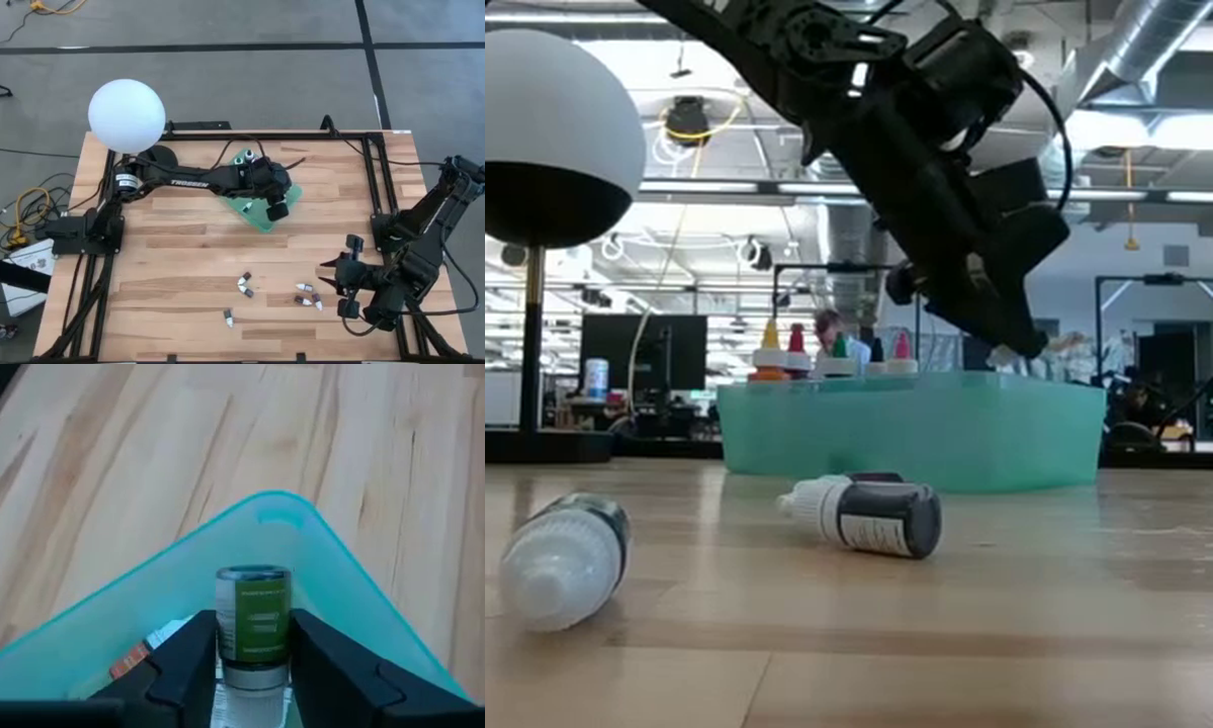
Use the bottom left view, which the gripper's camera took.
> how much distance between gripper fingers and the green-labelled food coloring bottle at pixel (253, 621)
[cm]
2.0 cm from the fingertips.
